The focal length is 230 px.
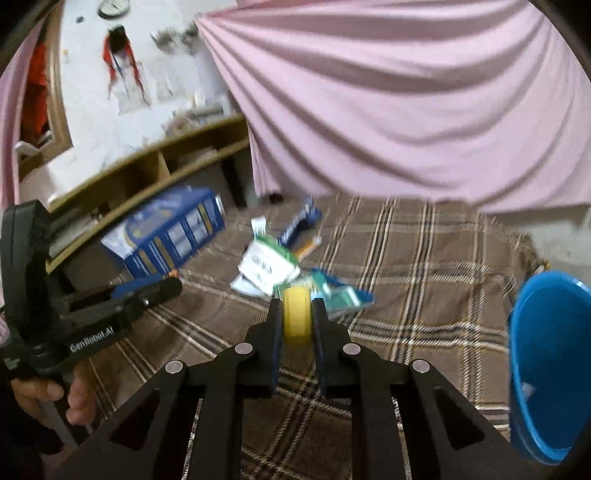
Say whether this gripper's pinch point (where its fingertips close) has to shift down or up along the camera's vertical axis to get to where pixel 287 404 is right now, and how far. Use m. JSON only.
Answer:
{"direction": "down", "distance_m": 0.066}

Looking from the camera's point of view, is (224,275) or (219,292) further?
(224,275)

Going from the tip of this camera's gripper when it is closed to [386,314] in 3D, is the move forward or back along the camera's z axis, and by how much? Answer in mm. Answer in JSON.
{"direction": "forward", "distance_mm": 43}

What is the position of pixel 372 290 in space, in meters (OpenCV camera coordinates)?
(0.074, 0.041, 0.201)

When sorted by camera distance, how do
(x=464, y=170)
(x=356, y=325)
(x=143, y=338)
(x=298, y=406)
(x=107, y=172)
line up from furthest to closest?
(x=464, y=170) → (x=107, y=172) → (x=143, y=338) → (x=356, y=325) → (x=298, y=406)

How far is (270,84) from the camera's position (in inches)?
29.73

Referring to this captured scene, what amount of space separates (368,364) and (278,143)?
0.970m

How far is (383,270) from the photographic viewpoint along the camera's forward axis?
211mm

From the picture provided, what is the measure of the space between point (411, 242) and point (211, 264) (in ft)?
0.820

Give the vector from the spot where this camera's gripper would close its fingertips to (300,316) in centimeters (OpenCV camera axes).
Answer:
(0.3, -0.1, -1.7)

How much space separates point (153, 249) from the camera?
273mm

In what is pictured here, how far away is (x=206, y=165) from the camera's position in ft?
2.708

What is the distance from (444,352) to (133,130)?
4.098 feet

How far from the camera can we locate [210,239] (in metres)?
0.368

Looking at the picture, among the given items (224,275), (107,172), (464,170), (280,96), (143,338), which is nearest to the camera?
(143,338)

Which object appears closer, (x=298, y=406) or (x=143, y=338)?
(x=298, y=406)

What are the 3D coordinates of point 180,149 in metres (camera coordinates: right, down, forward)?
(-0.485, -0.418, 0.830)

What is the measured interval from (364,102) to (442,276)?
30.18 inches

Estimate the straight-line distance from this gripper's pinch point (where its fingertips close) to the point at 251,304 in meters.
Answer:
0.098

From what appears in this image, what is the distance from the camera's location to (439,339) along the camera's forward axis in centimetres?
13.1

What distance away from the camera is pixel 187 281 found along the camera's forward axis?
274 mm

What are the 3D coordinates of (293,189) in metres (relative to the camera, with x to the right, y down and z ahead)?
(0.000, -0.261, 1.033)

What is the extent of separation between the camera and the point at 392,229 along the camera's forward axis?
23.4 cm

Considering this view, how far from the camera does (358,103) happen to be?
0.696 metres

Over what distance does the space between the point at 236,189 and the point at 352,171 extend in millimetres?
790

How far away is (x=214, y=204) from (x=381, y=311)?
308 mm

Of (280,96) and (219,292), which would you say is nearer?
(219,292)
